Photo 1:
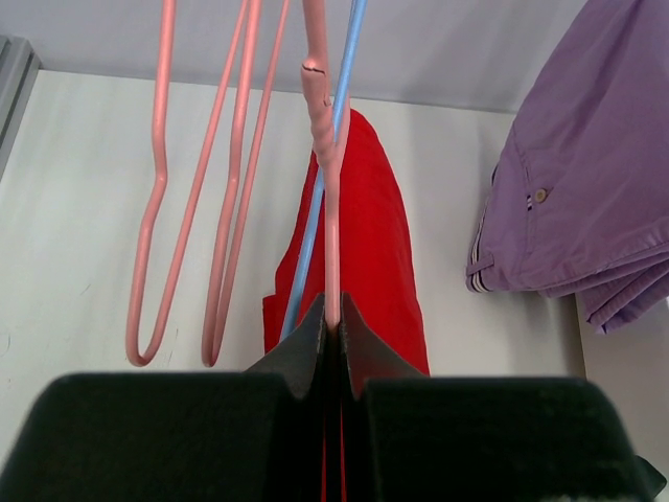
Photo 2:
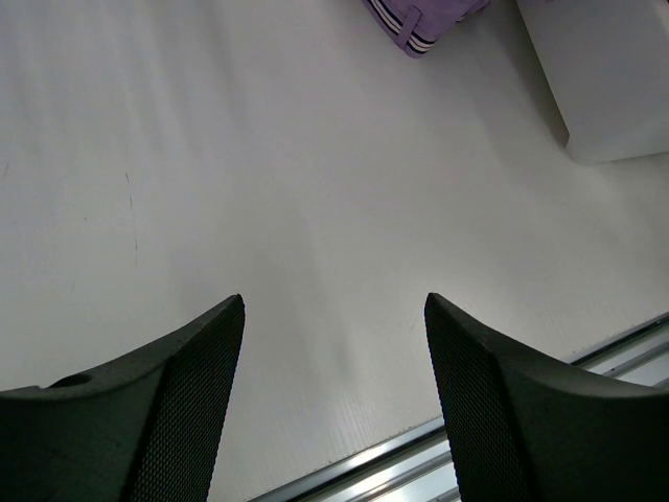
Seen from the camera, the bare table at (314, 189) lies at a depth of forty-one centimetres.
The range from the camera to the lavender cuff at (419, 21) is forty-two centimetres.
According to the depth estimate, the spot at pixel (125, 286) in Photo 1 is forty-six centimetres from the camera.
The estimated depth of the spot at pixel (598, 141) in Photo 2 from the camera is forty centimetres.
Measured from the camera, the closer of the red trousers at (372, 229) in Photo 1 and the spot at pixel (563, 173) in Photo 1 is the red trousers at (372, 229) in Photo 1.
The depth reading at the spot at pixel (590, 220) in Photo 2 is forty-three centimetres.
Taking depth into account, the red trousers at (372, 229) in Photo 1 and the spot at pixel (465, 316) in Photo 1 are twenty-eight centimetres apart.
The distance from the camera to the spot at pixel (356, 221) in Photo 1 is twenty-seven centimetres.
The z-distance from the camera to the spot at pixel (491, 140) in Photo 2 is forty-four centimetres.
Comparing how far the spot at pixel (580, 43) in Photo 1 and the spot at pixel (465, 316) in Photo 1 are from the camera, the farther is the spot at pixel (465, 316) in Photo 1.
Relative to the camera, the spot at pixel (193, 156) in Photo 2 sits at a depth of forty-one centimetres.
